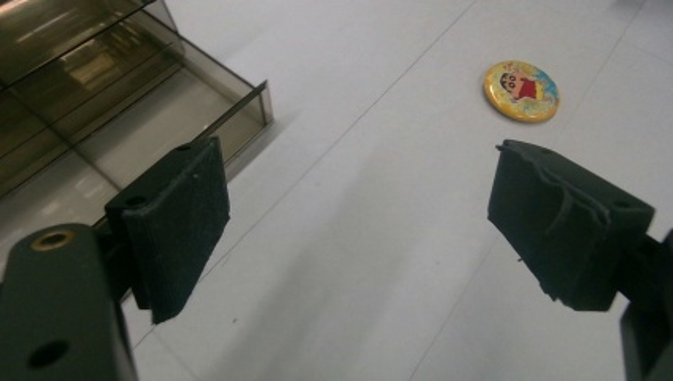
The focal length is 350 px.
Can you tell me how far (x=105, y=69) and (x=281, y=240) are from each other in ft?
0.491

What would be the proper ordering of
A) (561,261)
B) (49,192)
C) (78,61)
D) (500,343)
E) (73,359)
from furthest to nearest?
(78,61), (49,192), (500,343), (561,261), (73,359)

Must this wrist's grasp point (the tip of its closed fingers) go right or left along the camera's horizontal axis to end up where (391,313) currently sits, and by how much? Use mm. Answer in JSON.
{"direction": "right", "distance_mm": 19}

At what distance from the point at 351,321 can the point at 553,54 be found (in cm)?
20.7

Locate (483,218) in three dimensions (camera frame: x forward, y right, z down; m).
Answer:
(0.167, 0.071, 0.013)

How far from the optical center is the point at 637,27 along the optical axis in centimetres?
23.2

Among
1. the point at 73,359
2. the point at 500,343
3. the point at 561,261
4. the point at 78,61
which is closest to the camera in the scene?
the point at 73,359

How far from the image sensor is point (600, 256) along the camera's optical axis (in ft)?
0.221

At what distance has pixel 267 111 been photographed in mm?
179

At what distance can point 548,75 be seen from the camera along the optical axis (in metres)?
0.209

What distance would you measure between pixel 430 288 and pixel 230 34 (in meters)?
0.189

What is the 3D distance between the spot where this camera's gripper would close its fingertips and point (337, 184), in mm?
64

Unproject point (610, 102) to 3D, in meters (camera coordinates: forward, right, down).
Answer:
(0.201, 0.161, -0.052)

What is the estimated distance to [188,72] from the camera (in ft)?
0.659

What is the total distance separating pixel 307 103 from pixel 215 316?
0.387 ft

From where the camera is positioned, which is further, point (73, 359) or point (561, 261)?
point (561, 261)

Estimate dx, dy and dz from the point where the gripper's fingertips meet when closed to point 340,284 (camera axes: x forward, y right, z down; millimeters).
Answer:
(43, -3, 46)

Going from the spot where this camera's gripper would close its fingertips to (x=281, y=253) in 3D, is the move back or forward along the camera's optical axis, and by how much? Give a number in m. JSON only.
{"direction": "forward", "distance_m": 0.049}

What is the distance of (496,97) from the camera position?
192mm

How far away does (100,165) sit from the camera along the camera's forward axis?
0.173 metres

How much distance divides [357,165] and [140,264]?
12.2 cm

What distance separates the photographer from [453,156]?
0.181 meters

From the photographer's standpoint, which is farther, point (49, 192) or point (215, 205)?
point (49, 192)

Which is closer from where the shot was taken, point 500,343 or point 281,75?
point 500,343

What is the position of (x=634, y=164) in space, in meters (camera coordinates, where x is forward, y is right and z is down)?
(0.183, 0.160, -0.014)

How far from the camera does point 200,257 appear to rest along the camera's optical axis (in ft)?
0.281

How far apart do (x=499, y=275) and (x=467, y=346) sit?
0.035 metres
